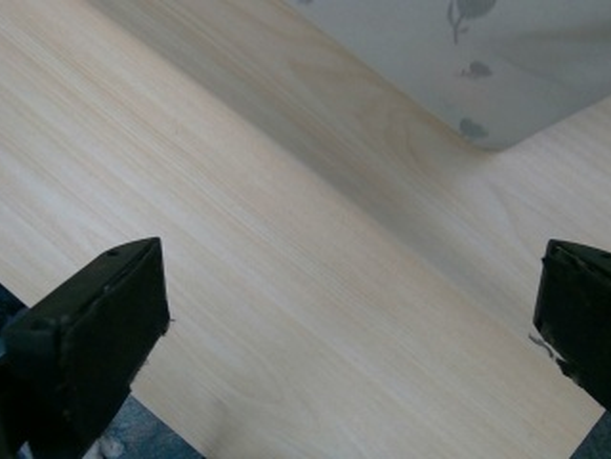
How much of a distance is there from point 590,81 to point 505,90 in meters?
0.040

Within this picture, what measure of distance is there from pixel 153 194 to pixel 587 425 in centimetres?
32.1

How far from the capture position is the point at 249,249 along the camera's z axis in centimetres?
27.7

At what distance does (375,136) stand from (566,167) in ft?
0.417

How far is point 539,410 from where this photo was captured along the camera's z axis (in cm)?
26.2

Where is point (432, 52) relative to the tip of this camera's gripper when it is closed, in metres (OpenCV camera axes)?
(0.054, -0.097, 0.097)

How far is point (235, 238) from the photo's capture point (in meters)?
0.278

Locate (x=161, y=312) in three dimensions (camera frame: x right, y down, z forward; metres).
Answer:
(-0.032, 0.018, 0.092)

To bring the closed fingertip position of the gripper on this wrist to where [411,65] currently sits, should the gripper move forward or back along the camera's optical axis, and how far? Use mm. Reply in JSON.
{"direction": "forward", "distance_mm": 120}

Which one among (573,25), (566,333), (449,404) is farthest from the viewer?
(449,404)

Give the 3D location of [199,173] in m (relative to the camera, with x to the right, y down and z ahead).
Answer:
(-0.072, -0.038, 0.282)

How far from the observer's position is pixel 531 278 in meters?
0.267

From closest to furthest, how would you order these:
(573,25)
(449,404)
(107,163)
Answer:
(573,25) → (449,404) → (107,163)

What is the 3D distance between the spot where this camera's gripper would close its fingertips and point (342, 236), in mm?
163

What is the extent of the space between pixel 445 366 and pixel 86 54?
32.3cm

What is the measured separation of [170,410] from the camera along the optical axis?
0.274 metres

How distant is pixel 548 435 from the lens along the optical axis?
0.261m

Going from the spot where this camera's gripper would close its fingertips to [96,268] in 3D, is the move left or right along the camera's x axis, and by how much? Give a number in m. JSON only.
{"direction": "left", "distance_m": 0.050}

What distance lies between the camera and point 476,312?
0.267 m

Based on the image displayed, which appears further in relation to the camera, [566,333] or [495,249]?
[495,249]

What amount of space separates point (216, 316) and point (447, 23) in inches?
8.42

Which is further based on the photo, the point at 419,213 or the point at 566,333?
the point at 419,213

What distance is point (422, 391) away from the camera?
266 mm

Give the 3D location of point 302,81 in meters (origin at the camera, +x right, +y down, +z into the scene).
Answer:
(-0.002, -0.100, 0.281)

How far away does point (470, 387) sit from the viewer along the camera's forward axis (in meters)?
0.265

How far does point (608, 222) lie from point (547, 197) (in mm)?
42

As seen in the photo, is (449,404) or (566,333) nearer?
(566,333)
